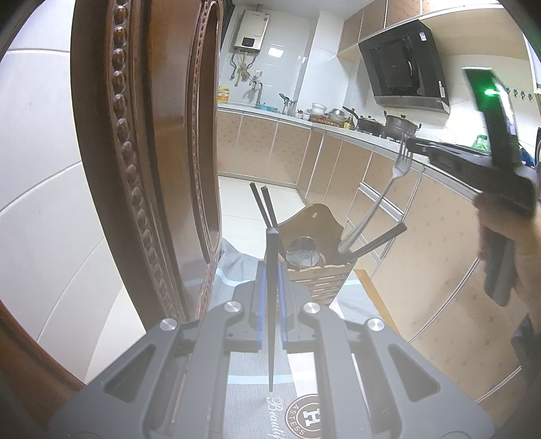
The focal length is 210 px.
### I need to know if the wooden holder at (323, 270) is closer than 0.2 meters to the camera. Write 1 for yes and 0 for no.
0

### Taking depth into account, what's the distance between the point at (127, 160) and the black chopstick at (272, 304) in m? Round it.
0.12 meters.

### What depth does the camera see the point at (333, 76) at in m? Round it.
1.96 meters.

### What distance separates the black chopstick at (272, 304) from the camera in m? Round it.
0.12 meters.

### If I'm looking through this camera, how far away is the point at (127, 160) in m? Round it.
0.09 meters.

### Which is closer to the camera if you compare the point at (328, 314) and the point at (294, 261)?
The point at (328, 314).

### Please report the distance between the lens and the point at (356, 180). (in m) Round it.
1.17 meters.

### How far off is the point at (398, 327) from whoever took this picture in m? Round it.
0.65 meters.

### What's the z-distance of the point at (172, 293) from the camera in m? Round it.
0.15 meters.

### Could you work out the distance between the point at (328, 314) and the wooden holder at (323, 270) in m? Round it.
0.24 meters.

